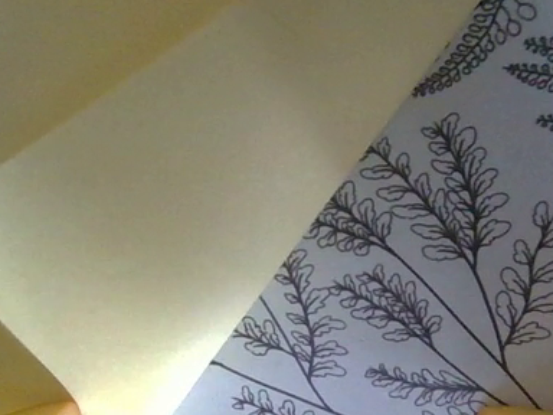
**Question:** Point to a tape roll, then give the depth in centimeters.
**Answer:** not found

